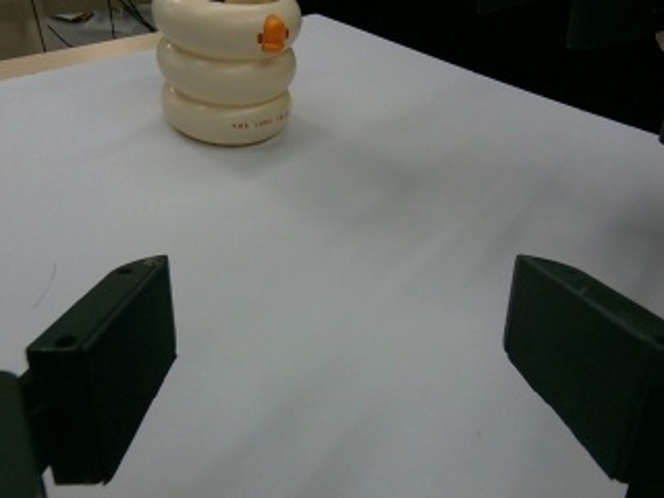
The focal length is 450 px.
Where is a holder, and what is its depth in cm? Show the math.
Pixel: (229, 71)
Endpoints: (160, 72), (295, 72)
Apparent size = 295 − 160 = 135 px
Physical size ≈ 9.7 cm
Depth = focal length × physical size / apparent size = 450 × 9.7 / 135 = 32.3 cm
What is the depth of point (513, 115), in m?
0.450
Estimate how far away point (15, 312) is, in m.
0.212
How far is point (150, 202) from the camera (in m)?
0.286
